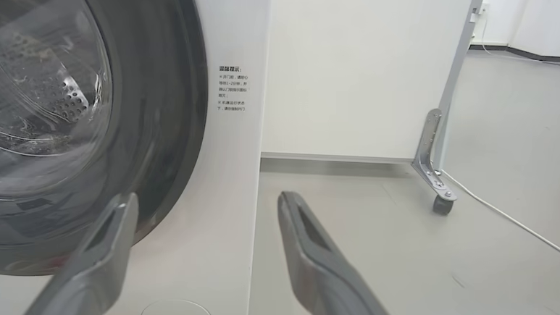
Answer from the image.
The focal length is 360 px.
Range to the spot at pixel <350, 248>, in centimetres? 84.1
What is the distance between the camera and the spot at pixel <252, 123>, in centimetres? 38.9
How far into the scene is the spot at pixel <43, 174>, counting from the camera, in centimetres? 37.9
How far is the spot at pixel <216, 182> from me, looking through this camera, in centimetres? 41.1
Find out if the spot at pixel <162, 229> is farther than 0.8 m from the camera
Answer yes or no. No
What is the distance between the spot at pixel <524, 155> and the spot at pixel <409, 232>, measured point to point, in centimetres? 76.6
